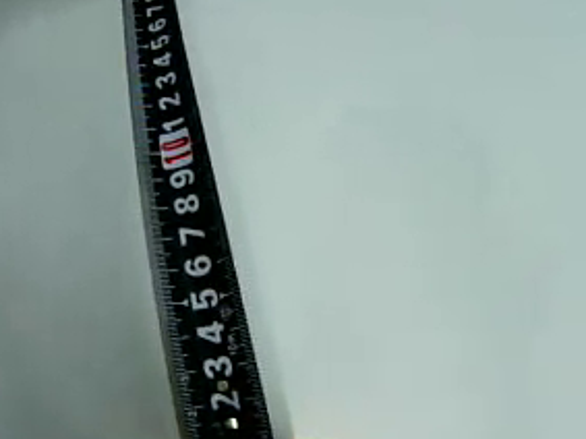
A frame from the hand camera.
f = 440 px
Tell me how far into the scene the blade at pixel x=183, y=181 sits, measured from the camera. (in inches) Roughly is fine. 5 in
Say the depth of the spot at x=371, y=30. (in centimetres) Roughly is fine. 18 cm
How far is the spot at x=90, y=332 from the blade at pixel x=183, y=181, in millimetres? 59 mm
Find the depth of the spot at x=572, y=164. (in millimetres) 174 mm
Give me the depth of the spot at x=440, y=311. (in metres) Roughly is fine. 0.15 m
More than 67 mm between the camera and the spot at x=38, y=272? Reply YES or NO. YES
